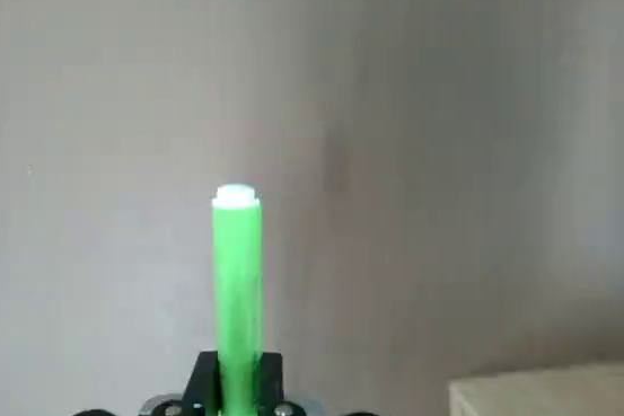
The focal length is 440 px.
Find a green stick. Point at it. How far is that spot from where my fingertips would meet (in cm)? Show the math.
Where the fingertips would meet: pixel (241, 375), depth ~ 15.6 cm
Green stick: pixel (237, 273), depth ~ 14.5 cm
Ahead = object depth - fingertip depth = 14.5 - 15.6 = -1.1 cm
Right of the fingertips ~ -0.1 cm
Down from the fingertips ~ -3.8 cm
Straight-line distance = sqrt(ahead**2 + right**2 + down**2) = sqrt((-1.1)**2 + (-0.1)**2 + (-3.8)**2) = 4.0 cm
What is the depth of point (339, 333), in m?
0.353
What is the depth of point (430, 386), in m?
0.356
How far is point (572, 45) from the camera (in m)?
0.316
